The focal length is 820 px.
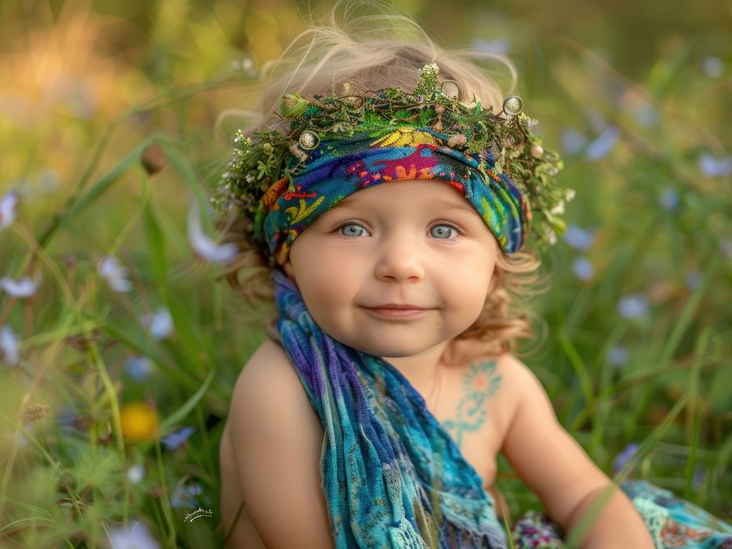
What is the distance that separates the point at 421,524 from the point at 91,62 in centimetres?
406

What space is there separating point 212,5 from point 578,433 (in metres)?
5.28

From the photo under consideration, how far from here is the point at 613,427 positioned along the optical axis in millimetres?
2592

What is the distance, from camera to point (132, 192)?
3716 millimetres

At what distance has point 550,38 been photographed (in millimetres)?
5242

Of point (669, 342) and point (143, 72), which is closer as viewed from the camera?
point (669, 342)

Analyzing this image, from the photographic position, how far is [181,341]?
2.36m

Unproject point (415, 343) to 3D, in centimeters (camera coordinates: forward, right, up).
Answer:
(166, 10, -14)

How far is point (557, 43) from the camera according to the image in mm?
4779

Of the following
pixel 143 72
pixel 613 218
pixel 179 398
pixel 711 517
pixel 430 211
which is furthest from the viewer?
pixel 143 72

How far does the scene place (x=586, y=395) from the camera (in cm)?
236

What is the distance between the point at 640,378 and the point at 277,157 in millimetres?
1242

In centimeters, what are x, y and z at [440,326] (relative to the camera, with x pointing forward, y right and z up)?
(168, 15, -11)

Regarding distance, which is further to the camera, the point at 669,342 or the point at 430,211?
the point at 669,342

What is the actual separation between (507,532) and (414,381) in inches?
14.8

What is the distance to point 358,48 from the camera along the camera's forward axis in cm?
183

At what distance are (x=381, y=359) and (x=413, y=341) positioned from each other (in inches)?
4.9

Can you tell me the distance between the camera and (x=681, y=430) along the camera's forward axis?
266cm

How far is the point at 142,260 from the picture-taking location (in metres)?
2.97

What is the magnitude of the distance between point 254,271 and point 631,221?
6.68ft

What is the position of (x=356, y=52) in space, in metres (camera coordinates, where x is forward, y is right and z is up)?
(1.81, -0.02, 0.49)

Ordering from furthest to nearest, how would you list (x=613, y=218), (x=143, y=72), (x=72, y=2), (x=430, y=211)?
(x=72, y=2) → (x=143, y=72) → (x=613, y=218) → (x=430, y=211)

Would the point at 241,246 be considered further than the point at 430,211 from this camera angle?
Yes
